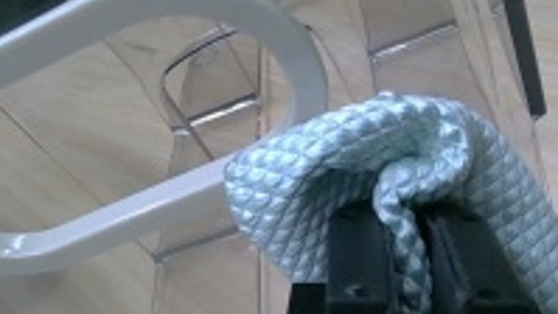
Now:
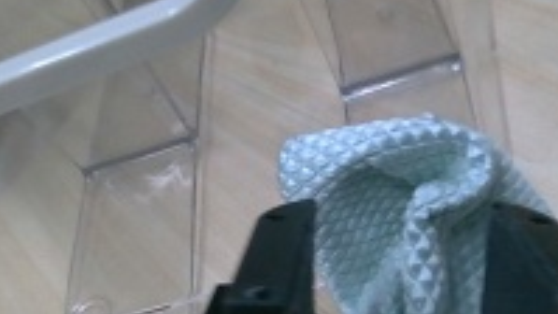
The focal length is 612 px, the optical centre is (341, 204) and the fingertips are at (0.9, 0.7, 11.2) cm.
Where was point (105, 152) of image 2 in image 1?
[175, 238]
